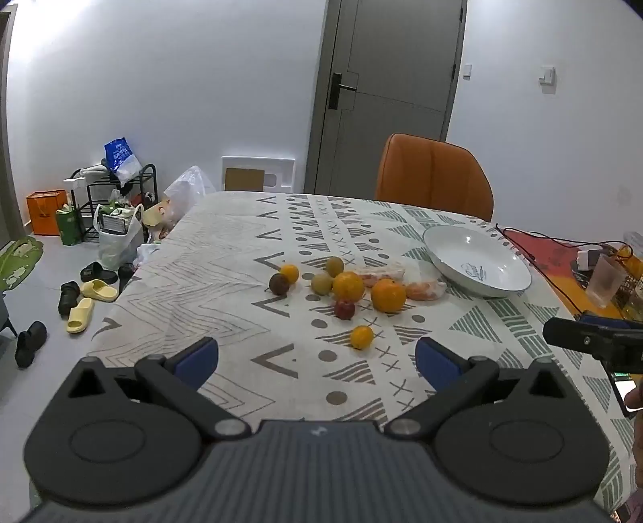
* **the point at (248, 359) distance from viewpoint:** 27 centimetres
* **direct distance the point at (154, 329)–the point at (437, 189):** 97 centimetres
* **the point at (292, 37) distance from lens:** 136 centimetres
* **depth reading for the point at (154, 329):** 28 centimetres
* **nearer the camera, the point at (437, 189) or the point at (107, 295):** the point at (437, 189)
